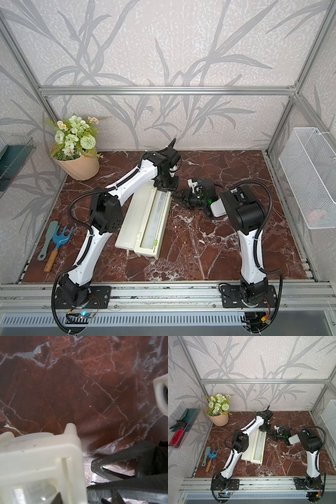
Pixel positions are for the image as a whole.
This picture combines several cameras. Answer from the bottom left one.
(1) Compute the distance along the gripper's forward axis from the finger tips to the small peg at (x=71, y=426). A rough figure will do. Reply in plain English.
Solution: The fingertips would draw even with the small peg at (x=71, y=426) after a forward move of 7 centimetres.
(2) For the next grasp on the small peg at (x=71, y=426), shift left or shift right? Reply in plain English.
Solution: Relative to the gripper, the small peg at (x=71, y=426) is on the left.
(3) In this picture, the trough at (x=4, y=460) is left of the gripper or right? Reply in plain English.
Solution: The trough at (x=4, y=460) is positioned to the gripper's left.
